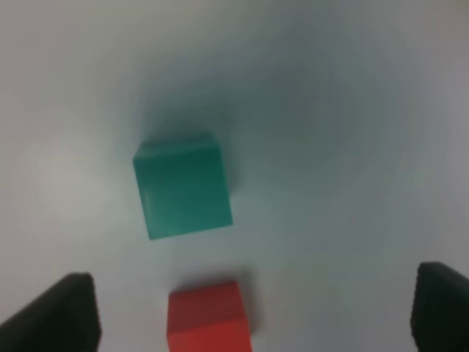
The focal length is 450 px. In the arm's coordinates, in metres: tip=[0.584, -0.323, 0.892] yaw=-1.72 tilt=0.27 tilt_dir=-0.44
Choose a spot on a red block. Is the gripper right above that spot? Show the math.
Red block: pixel (207, 320)
Spot straight below the gripper: (220, 214)
Gap right in the picture: about -0.005 m
Gap up in the picture: about -0.058 m
Picture right, in the arm's axes = (cos(yaw), sin(yaw)) = (cos(-1.72), sin(-1.72)) = (-0.149, -0.989)
Picture up, in the arm's axes = (-sin(yaw), cos(yaw)) = (0.989, -0.149)
Move = gap right * picture right + gap up * picture up = -0.005 * (-0.149, -0.989) + (-0.058) * (0.989, -0.149) = (-0.057, 0.014) m
New position = tip + move = (0.584, -0.323) + (-0.057, 0.014) = (0.527, -0.309) m
Distance to move = sqrt((-0.057)^2 + 0.014^2) = 0.059 m
Lined up (within 0.02 m)? 0.059 >= 0.02, so no
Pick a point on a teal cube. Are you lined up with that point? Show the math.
Teal cube: pixel (181, 181)
Spot straight below the gripper: (220, 214)
Gap right in the picture: about -0.018 m
Gap up in the picture: about 0.016 m
Picture right, in the arm's axes = (cos(yaw), sin(yaw)) = (cos(-1.72), sin(-1.72)) = (-0.149, -0.989)
Picture up, in the arm's axes = (-sin(yaw), cos(yaw)) = (0.989, -0.149)
Move = gap right * picture right + gap up * picture up = -0.018 * (-0.149, -0.989) + 0.016 * (0.989, -0.149) = (0.019, 0.015) m
New position = tip + move = (0.584, -0.323) + (0.019, 0.015) = (0.603, -0.308) m
Distance to move = sqrt(0.019^2 + 0.015^2) = 0.024 m
Lined up (within 0.02 m)? 0.024 >= 0.02, so no
